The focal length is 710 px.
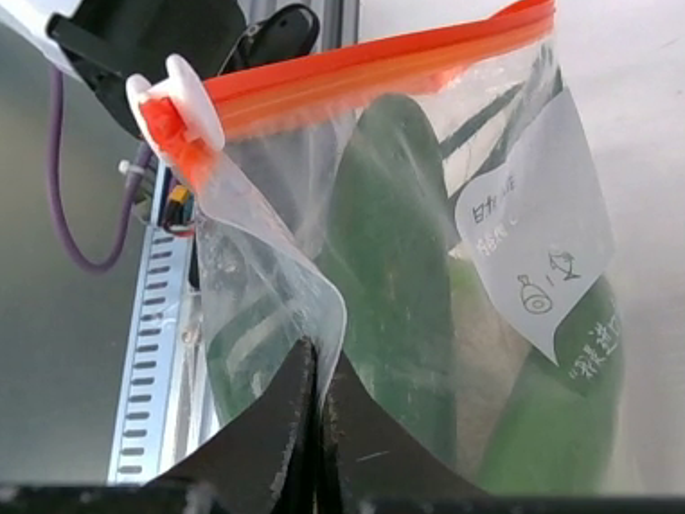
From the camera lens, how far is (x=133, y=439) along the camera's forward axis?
429 mm

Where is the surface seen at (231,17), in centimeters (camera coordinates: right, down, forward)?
(-5.9, -12.5, 37.6)

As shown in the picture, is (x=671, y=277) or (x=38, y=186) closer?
(x=671, y=277)

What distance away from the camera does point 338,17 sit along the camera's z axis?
499 millimetres

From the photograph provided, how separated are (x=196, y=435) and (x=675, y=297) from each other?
0.267 metres

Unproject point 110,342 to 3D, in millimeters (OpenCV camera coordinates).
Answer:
(-159, 59, 473)

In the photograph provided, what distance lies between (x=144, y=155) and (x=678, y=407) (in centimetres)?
38.9

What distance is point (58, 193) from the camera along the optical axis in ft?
1.804

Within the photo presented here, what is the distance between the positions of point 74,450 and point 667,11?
436mm

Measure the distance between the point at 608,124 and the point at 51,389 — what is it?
39.3cm

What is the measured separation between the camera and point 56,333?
50.2 cm

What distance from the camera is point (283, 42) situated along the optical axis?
0.464 metres

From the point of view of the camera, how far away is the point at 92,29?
1.158ft

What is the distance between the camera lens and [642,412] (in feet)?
1.009

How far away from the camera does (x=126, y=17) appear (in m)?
0.355

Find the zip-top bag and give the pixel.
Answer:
(453, 236)

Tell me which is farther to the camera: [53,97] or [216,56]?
[53,97]

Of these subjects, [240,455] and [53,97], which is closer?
[240,455]
